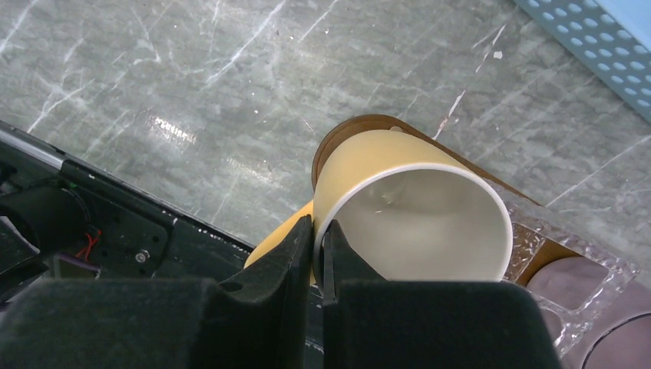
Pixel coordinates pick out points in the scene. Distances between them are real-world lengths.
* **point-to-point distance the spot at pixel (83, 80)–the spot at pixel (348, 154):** 10.7 inches.
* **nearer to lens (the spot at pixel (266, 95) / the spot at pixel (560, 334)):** The spot at pixel (560, 334).
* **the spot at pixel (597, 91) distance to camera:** 11.0 inches.
